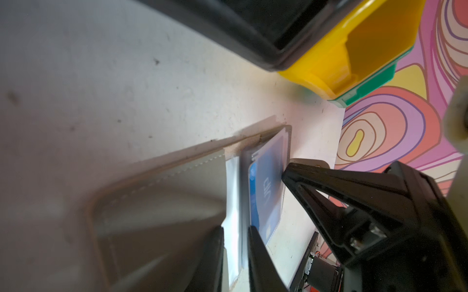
Prompt: Which way should the end effector shift to line up with the blue credit card at (265,169), left or right?
[A] left
[B] right
Response: B

Prompt: Camera frame question: should the TCP go up or down to point at the blue credit card at (265,169)?
[A] up
[B] down
Response: A

Prompt: How much does the wrist need to advance for the fingertips to be even with the blue credit card at (265,169)?
[A] 0.9 in
[B] 1.5 in
[C] 2.4 in
Response: B

